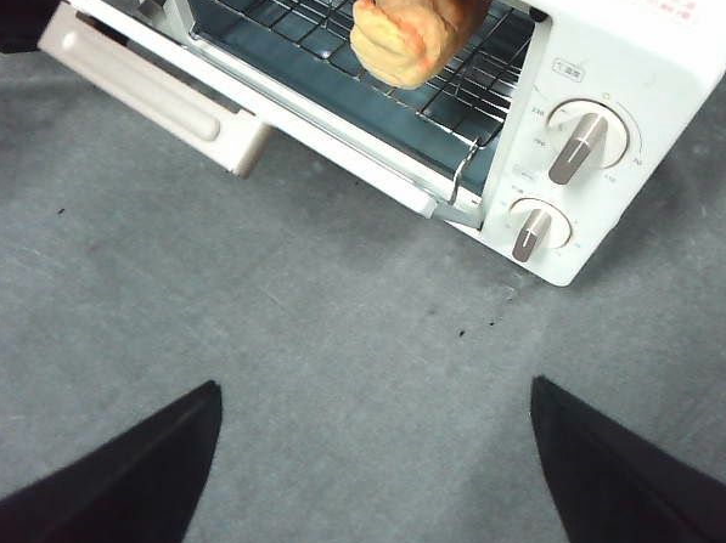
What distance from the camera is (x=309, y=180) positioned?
41.6 centimetres

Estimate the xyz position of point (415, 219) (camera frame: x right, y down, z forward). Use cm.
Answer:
(3.8, -3.8, 40.0)

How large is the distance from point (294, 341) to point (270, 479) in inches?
3.30

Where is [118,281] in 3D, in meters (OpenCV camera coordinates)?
(-0.165, 0.007, 0.377)

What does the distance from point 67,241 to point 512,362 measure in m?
0.32

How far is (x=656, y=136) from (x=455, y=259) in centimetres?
18.0

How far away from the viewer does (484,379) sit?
0.35 m

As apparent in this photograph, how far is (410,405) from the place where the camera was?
33.9cm

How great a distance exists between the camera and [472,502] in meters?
0.31

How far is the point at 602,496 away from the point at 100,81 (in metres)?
0.30

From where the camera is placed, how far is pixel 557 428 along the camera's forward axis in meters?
0.10

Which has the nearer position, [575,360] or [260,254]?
[575,360]

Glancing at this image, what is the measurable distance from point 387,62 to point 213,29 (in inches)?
7.03

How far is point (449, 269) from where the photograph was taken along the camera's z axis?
1.253ft

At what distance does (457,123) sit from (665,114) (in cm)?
21.8

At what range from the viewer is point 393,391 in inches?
13.49

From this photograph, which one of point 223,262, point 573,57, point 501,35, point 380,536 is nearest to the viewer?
point 573,57

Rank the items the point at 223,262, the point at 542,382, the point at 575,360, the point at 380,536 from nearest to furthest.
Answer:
the point at 542,382
the point at 380,536
the point at 575,360
the point at 223,262

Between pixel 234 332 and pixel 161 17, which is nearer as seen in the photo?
pixel 234 332

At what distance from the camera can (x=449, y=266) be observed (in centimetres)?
38.3

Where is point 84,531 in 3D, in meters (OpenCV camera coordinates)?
(-0.038, 0.035, 0.076)

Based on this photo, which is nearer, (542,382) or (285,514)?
(542,382)

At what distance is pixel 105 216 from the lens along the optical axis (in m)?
0.40
